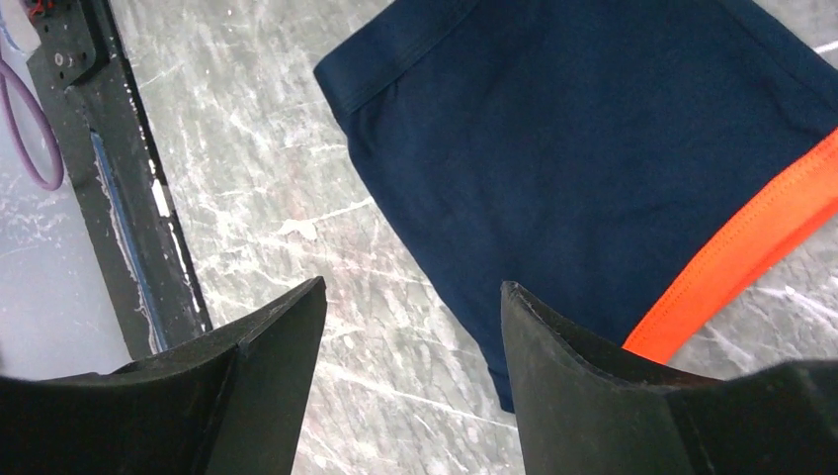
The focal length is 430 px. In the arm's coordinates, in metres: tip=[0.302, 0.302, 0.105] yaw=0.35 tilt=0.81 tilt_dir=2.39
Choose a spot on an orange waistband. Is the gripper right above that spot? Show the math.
Orange waistband: at (793, 205)
Going straight down, the gripper lands at: (484, 248)
Error right in the picture: about 0.124 m
Error up in the picture: about 0.027 m
Picture right, in the arm's axes = (cos(yaw), sin(yaw)) = (cos(0.35), sin(0.35)) = (0.939, 0.343)
Picture up, in the arm's axes = (-sin(yaw), cos(yaw)) = (-0.343, 0.939)
Move = error right * picture right + error up * picture up = 0.124 * (0.939, 0.343) + 0.027 * (-0.343, 0.939) = (0.107, 0.068) m
Goal = tip + move = (0.302, 0.302) + (0.107, 0.068) = (0.409, 0.370) m
Length of the move = sqrt(0.107^2 + 0.068^2) = 0.127 m
Lined up (within 0.02 m)? 0.127 >= 0.02, so no
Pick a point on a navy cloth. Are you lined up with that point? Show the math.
Navy cloth: at (568, 128)
Going straight down, the gripper lands at: (484, 248)
Error right in the picture: about 0.039 m
Error up in the picture: about 0.059 m
Picture right, in the arm's axes = (cos(yaw), sin(yaw)) = (cos(0.35), sin(0.35)) = (0.939, 0.343)
Picture up, in the arm's axes = (-sin(yaw), cos(yaw)) = (-0.343, 0.939)
Move = error right * picture right + error up * picture up = 0.039 * (0.939, 0.343) + 0.059 * (-0.343, 0.939) = (0.016, 0.069) m
Goal = tip + move = (0.302, 0.302) + (0.016, 0.069) = (0.318, 0.371) m
Length of the move = sqrt(0.016^2 + 0.069^2) = 0.071 m
Lined up (within 0.02 m)? 0.071 >= 0.02, so no
